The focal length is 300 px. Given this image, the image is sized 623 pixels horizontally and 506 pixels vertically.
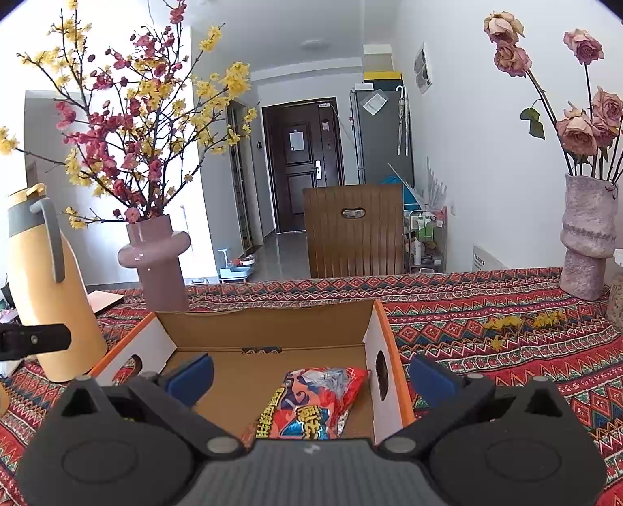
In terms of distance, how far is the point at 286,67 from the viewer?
386.8 cm

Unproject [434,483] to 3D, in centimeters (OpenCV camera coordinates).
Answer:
(2.2, 4.0, 3.8)

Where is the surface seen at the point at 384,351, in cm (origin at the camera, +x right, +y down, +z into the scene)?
(7.3, 9.7, 28.2)

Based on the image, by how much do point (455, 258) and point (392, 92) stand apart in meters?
1.861

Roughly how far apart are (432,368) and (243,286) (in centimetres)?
59.9

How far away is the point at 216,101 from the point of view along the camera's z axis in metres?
0.431

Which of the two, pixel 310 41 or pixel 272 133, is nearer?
pixel 310 41

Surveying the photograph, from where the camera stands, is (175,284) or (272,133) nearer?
(175,284)

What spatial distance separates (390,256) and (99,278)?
350.4 centimetres

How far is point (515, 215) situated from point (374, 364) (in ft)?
3.255

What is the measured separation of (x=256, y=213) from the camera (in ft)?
12.740

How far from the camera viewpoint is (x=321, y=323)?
15.02 inches

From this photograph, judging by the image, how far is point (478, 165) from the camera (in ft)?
4.109

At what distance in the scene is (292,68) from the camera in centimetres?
386.1

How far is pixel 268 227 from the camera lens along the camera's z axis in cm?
443.9

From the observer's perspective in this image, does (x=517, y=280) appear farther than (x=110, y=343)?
Yes

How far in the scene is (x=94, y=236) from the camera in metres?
2.912
